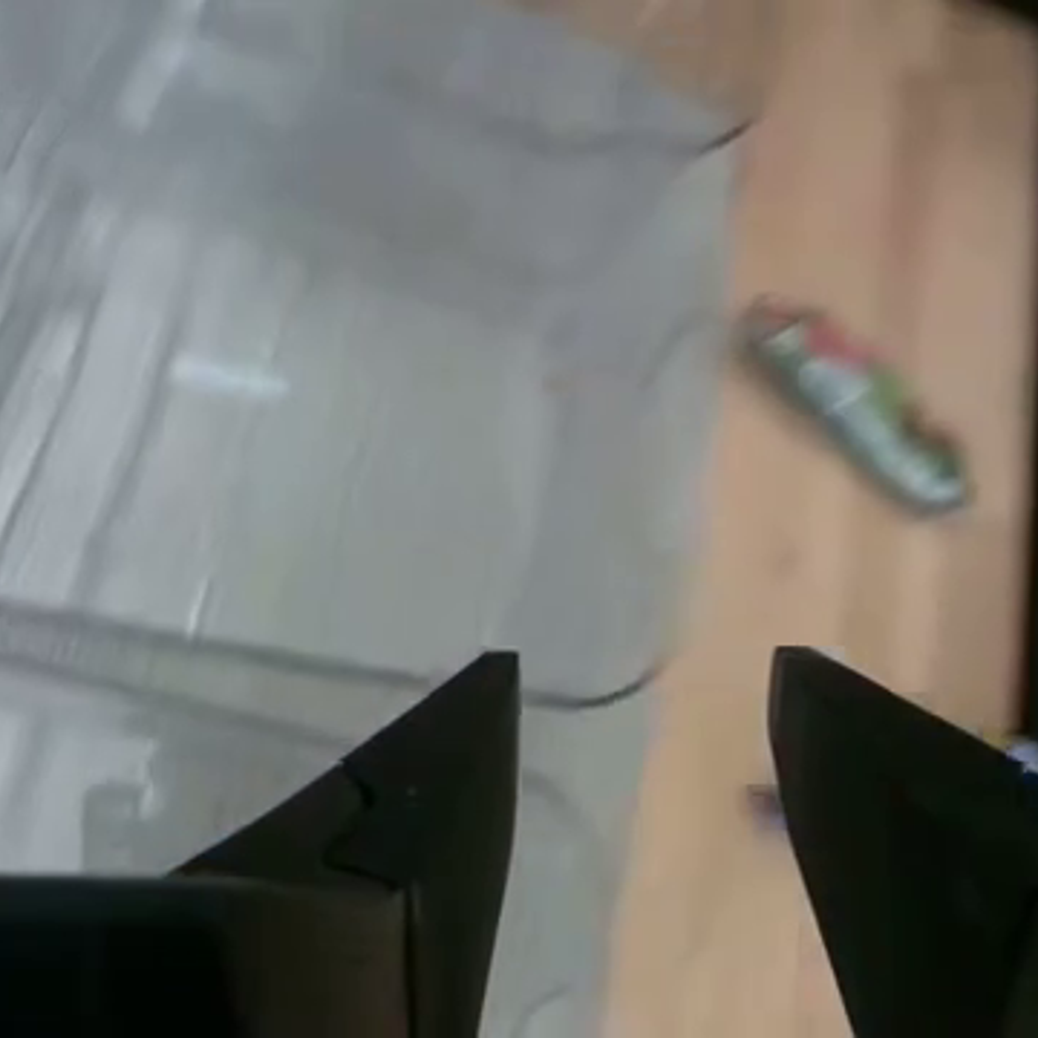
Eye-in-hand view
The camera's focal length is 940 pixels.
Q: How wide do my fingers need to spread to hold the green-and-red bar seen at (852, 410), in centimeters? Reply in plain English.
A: From the image, the width of the green-and-red bar seen at (852, 410) is estimated at 4.1 cm.
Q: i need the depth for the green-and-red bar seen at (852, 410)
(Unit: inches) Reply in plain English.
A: In camera coordinates, the green-and-red bar seen at (852, 410) has a depth of 15.6 in.
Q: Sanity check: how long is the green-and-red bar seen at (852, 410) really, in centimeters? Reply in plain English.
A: In real life, the green-and-red bar seen at (852, 410) is about 12.8 cm long.
